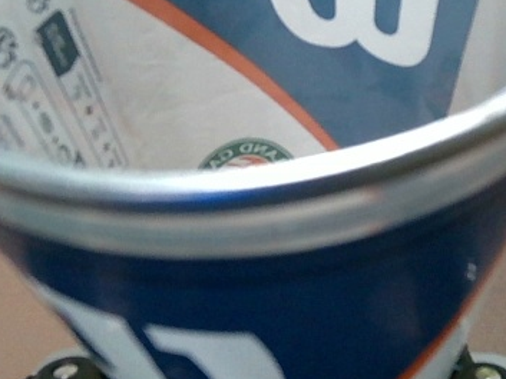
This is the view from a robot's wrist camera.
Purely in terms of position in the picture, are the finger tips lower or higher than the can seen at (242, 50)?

Lower

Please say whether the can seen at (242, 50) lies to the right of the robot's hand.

No

